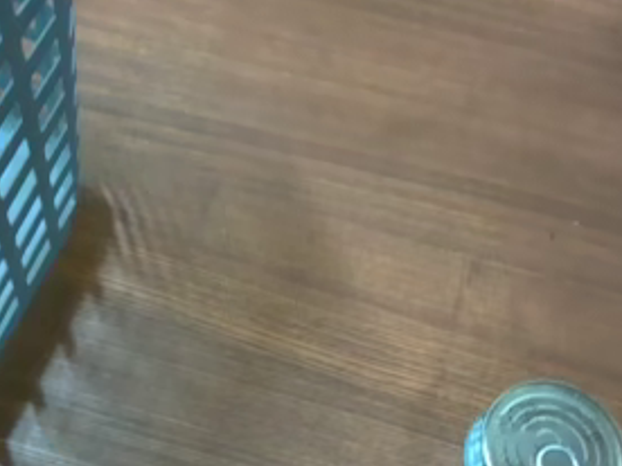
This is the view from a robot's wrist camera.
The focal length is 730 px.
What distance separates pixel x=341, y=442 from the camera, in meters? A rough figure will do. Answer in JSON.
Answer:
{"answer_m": 0.40}
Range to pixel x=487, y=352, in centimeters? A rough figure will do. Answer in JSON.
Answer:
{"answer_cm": 44}
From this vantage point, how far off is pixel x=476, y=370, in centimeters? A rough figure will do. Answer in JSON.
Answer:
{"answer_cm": 43}
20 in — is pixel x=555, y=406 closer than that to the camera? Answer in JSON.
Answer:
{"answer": true}
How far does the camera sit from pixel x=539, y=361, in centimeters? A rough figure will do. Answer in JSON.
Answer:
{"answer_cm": 44}
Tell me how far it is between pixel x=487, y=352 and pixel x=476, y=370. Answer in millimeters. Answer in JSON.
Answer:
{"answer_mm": 14}
